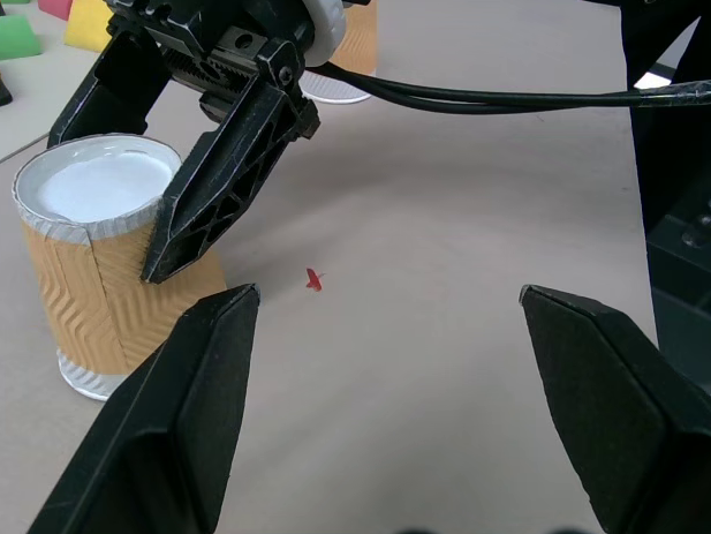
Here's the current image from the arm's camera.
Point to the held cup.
column 97, row 257
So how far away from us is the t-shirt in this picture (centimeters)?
I don't see the t-shirt anywhere in the frame.
